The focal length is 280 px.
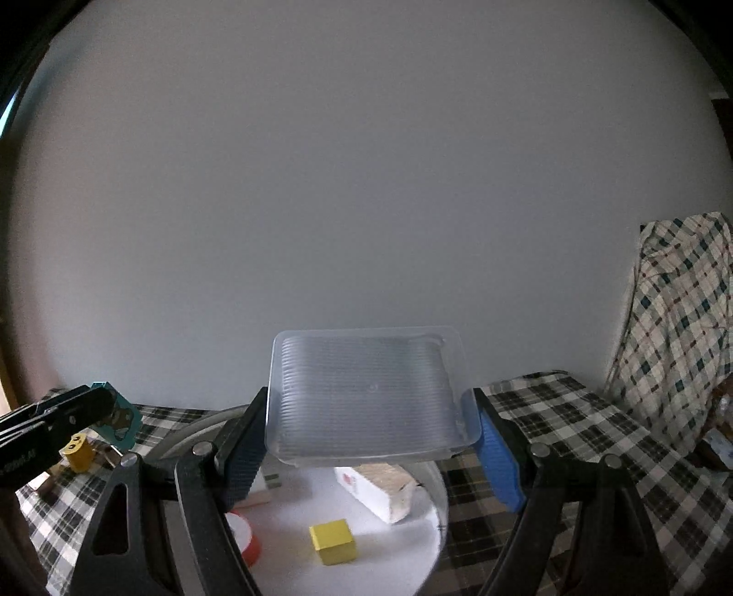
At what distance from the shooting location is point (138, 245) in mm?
312

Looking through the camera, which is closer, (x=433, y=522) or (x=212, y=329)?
(x=433, y=522)

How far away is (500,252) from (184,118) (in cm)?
50.2

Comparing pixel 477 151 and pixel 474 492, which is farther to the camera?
pixel 477 151

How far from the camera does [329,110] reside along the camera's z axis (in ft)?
0.945

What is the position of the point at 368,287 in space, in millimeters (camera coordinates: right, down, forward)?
(-1, -37, 357)

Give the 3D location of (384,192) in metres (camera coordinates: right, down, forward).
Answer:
(0.018, -0.153, 0.327)

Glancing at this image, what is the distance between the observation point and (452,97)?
11.52 inches

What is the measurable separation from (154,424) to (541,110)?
2.607 ft

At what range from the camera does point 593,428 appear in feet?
0.864

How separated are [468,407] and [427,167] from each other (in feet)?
1.053

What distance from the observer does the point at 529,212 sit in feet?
1.144

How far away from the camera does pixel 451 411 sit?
95 millimetres

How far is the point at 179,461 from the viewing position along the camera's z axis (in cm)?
6.0

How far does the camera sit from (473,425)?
3.59 inches

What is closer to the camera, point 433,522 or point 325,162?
point 433,522

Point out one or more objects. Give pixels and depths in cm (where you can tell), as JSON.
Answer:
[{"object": "checked cloth", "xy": [677, 321]}, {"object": "clear ribbed plastic box", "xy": [369, 404]}, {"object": "yellow cube", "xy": [332, 540], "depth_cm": 15.1}, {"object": "white box", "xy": [376, 491], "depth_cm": 19.4}, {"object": "tray", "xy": [437, 494], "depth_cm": 18.0}]

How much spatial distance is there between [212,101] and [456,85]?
1.134 ft
